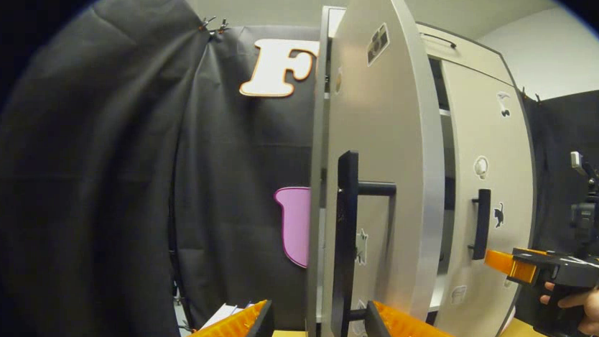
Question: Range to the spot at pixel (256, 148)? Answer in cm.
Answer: roughly 71.2 centimeters

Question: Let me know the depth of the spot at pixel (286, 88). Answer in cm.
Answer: roughly 75.0 centimeters

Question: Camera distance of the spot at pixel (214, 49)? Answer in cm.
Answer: roughly 77.9 centimeters

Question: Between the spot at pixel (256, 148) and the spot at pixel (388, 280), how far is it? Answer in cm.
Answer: roughly 63.1 centimeters

